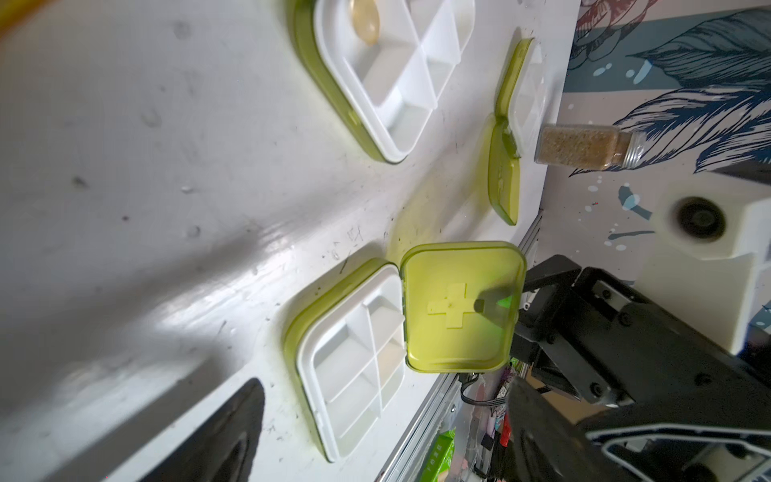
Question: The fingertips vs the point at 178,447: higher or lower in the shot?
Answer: higher

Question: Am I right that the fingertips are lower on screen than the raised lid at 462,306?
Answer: yes

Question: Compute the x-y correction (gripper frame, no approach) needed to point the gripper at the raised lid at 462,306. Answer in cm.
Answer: 4.7 cm to the right / 2.0 cm down

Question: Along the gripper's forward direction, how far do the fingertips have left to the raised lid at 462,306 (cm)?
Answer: ~6.4 cm

